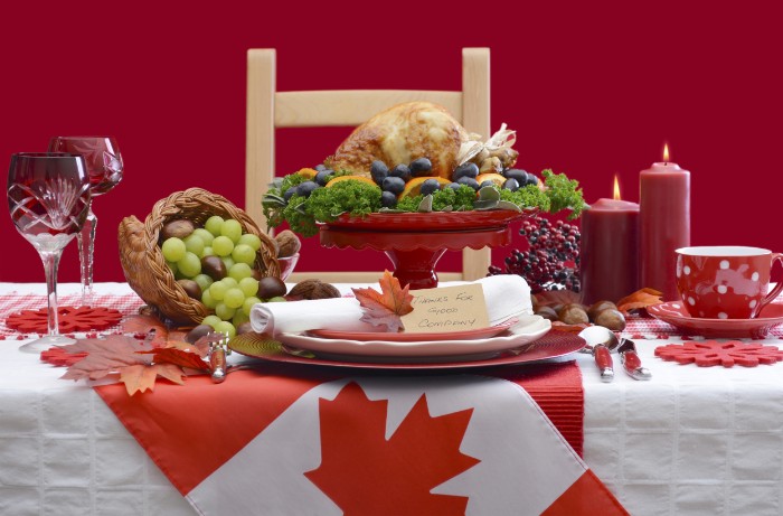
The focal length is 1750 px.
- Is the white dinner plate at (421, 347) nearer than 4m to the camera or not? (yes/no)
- yes
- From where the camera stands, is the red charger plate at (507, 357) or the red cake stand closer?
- the red charger plate
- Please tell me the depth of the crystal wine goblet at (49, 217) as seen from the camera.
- approximately 1.76m
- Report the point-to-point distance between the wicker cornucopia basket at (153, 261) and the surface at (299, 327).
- approximately 0.29m
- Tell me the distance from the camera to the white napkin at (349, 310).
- approximately 1.70m
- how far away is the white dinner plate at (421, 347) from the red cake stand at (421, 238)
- approximately 0.31m
